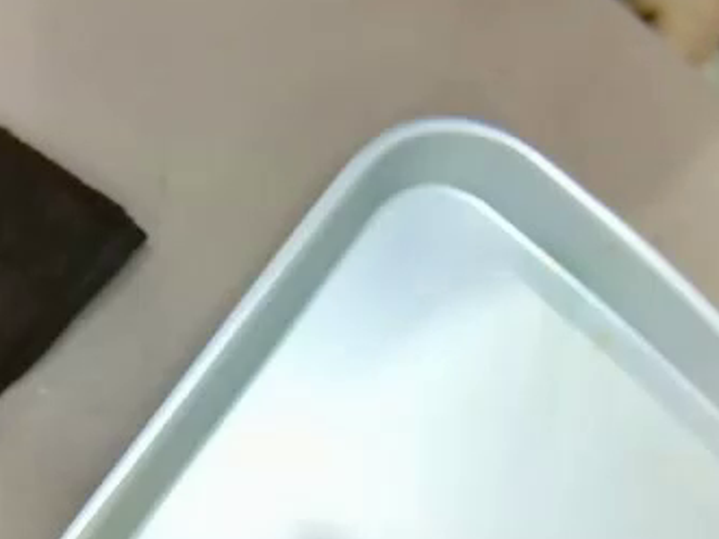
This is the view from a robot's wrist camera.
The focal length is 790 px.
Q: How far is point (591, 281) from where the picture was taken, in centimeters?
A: 29.4 cm
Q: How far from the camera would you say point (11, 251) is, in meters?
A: 0.234 m
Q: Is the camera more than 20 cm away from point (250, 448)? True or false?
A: true
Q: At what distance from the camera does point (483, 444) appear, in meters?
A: 0.267 m
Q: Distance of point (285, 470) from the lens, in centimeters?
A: 24.5 cm
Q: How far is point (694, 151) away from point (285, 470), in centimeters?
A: 22.8 cm
